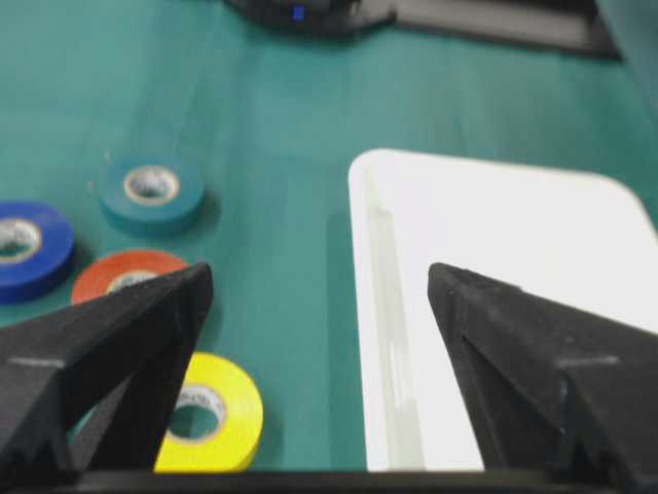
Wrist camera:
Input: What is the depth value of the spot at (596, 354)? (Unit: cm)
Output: 8.9cm
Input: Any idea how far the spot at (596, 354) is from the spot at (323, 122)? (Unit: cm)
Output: 51.0cm
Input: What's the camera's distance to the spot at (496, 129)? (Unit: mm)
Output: 622mm
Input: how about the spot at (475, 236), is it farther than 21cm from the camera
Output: yes
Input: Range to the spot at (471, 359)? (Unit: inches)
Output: 5.1in
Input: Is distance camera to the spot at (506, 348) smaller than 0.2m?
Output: yes
